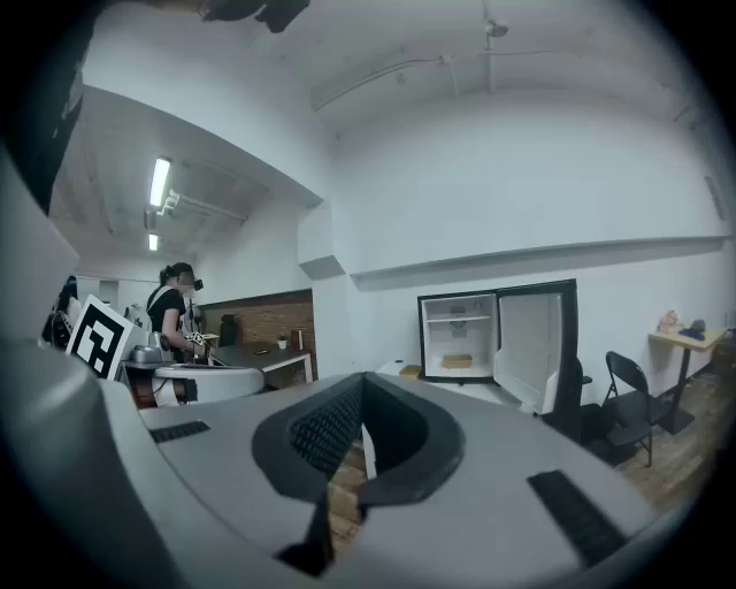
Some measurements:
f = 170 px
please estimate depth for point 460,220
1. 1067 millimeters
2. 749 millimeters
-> 1. 1067 millimeters
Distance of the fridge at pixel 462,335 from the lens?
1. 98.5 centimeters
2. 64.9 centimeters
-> 1. 98.5 centimeters
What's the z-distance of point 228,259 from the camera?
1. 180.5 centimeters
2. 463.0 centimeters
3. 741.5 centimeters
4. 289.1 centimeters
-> 4. 289.1 centimeters
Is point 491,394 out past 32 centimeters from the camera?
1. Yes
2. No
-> 1. Yes
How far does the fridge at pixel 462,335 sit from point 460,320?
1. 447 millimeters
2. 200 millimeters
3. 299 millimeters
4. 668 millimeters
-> 2. 200 millimeters
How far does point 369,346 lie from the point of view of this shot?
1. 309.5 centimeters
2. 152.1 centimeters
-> 2. 152.1 centimeters
